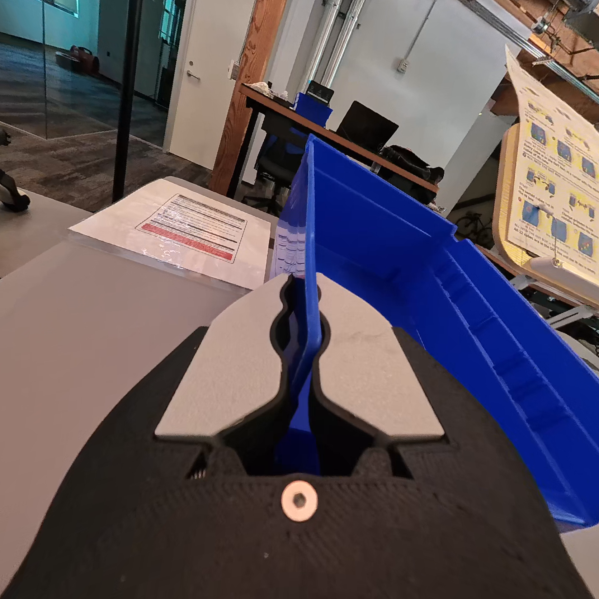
Input: Based on this photo, what's the distance between pixel (152,19) and the instruction board at (568,209)? Tell me briefly.
Output: Roughly 5901 mm.
Input: What's the depth to the blue box at (378,231)? Answer in a sentence.
Output: I'd say 351 mm.
Input: From the viewpoint of this shot, is the instruction board at (568,209) under 200 mm away?
Output: no
Input: How far into the scene is pixel (286,389), counting from the camera? Tell me briefly.
Output: 73 mm.
